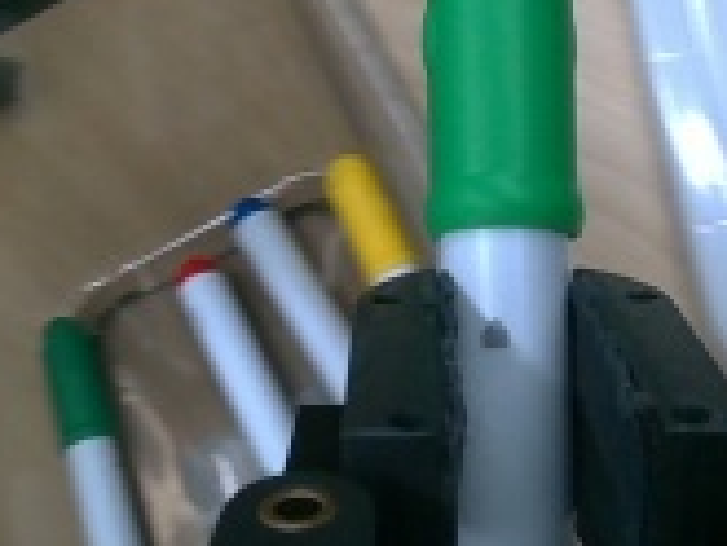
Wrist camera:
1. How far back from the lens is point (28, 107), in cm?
38.8cm
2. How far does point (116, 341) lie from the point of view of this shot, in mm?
332mm
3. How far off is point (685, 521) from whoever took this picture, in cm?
7.5cm
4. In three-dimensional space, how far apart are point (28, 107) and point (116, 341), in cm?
11.5cm
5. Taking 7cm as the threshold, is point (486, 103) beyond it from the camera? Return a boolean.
True
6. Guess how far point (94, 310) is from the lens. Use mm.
339mm
